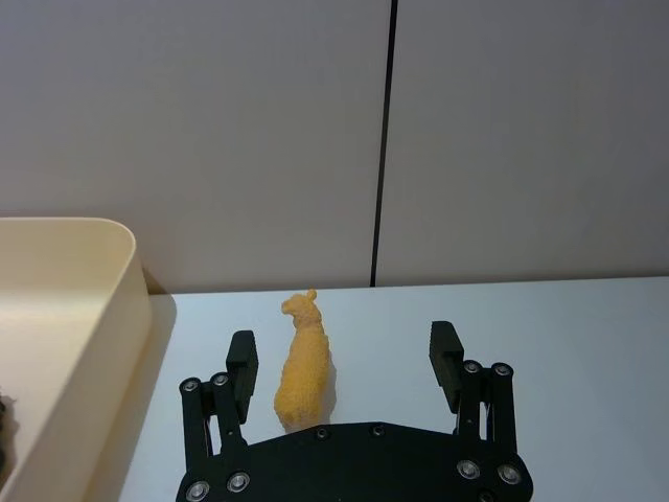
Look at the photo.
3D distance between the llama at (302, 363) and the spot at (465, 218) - 20 cm
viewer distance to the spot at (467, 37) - 28 cm
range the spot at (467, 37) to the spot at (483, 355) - 24 cm
